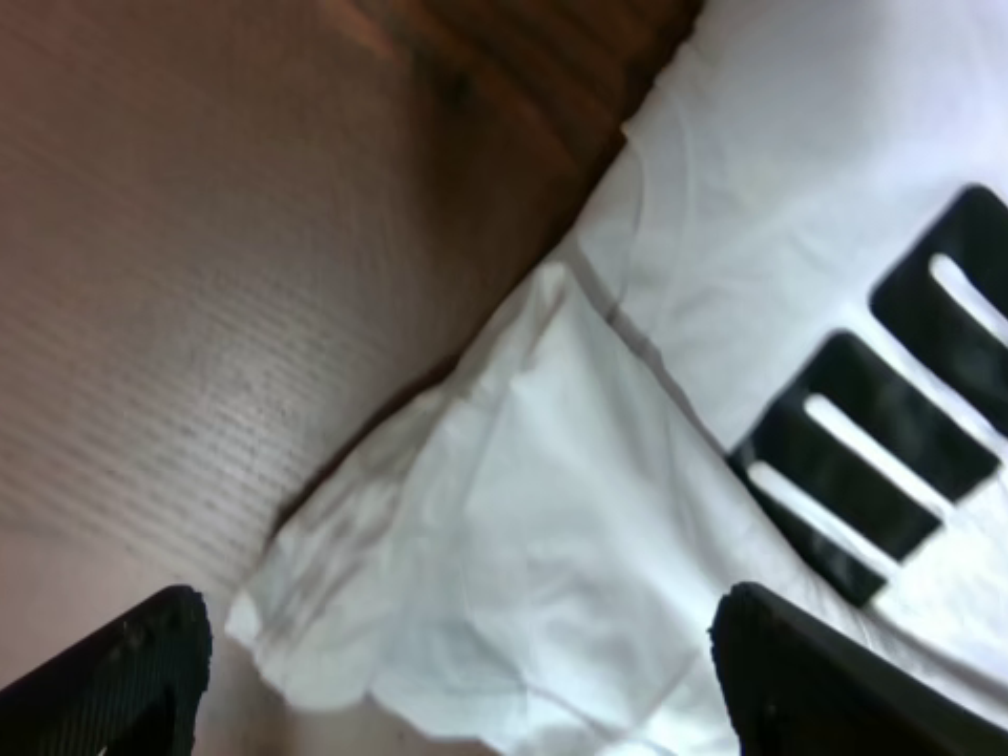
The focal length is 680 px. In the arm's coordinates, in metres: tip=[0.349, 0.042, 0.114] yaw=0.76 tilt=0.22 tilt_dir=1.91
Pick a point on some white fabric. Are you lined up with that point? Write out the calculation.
White fabric: at (498, 570)
Going straight down, the gripper lands at: (426, 384)
Gap right in the image ~ 0.024 m
Gap up in the image ~ -0.064 m
Image right, in the arm's axes = (cos(yaw), sin(yaw)) = (cos(0.76), sin(0.76)) = (0.725, 0.689)
Image up, in the arm's axes = (-sin(yaw), cos(yaw)) = (-0.689, 0.725)
Move = gap right * image right + gap up * image up = 0.024 * (0.725, 0.689) + (-0.064) * (-0.689, 0.725) = (0.061, -0.030) m
Goal = tip + move = (0.349, 0.042) + (0.061, -0.030) = (0.410, 0.012) m
Distance to move = sqrt(0.061**2 + (-0.030)**2) = 0.068 m
Lined up (within 0.02 m)? 0.068 >= 0.02, so no
